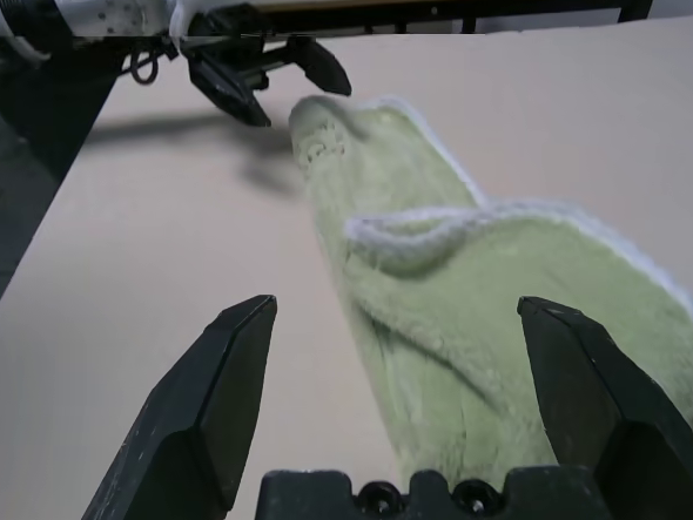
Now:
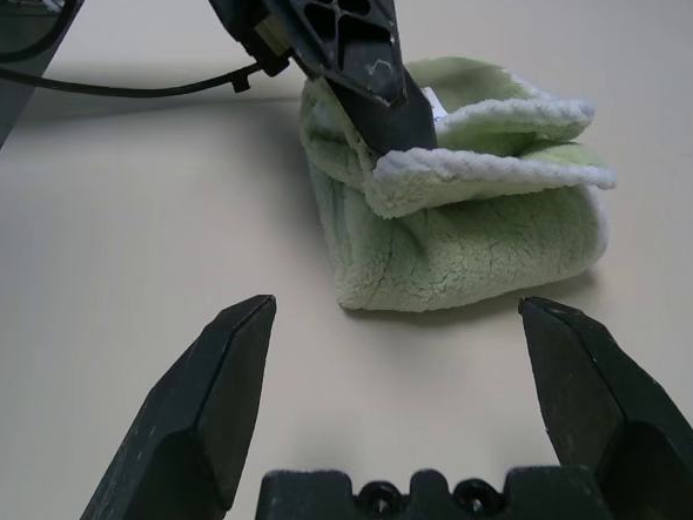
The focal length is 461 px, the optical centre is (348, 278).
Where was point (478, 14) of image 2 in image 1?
[470, 95]
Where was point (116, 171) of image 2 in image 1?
[131, 328]
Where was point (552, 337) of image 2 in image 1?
on the gripper
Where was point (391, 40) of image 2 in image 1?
moved
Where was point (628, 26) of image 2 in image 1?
[619, 79]
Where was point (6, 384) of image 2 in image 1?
out of view
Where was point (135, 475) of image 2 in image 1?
on the gripper
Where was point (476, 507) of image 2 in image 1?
on the gripper
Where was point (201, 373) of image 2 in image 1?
on the gripper
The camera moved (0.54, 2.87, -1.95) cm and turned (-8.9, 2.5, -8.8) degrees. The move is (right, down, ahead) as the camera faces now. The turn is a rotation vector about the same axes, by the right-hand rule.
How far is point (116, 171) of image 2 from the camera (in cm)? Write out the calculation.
Same point in image 1: (131, 328)
Lens distortion: small
Without the rotation = (131, 328) rotated by (8.9, -2.5, 8.8) degrees = (106, 221)
Disparity in y = 221 - 171 = 50 px
Pixels from centre = 221 - 278 = -57 px
Depth = (focal length × move down - pixels from centre × move ahead) / disparity = (461 × 2.87 - (-57) × (-1.95)) / 50 = (1323.07 - 111.15) / 50 = 1211.92 / 50 = 24.2 cm
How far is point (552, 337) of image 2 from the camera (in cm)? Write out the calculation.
Same point in image 1: it moves with the camera, so can't triangulate
Estimated depth ≈ 10.2 cm
